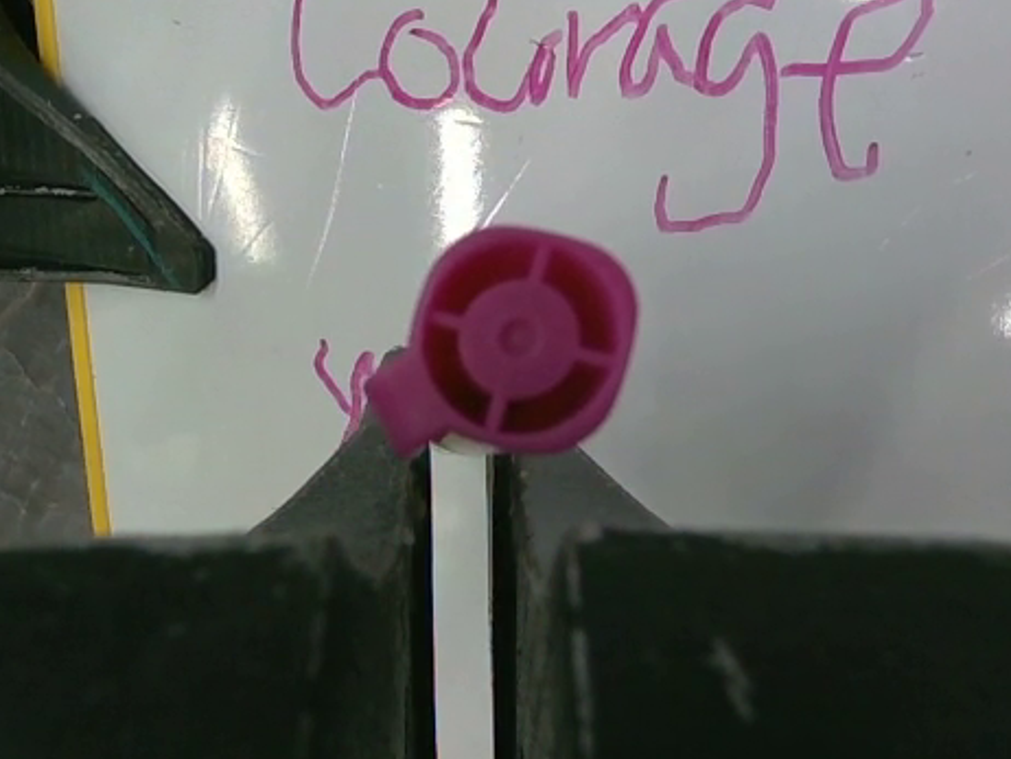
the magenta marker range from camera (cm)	6.8
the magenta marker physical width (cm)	1.8
